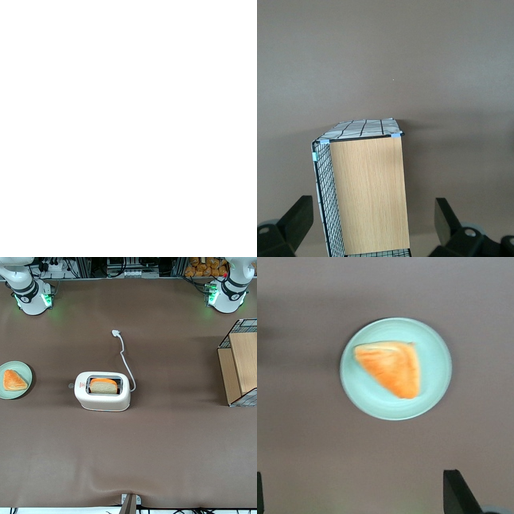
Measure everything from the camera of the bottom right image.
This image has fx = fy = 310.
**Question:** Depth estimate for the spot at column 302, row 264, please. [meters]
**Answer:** 0.509

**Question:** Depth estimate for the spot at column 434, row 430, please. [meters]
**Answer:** 0.633

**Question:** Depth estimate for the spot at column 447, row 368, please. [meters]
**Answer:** 0.568

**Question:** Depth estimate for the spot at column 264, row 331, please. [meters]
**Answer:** 0.553

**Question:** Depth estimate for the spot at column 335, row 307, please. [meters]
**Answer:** 0.538

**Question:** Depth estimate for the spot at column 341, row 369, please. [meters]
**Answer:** 0.560

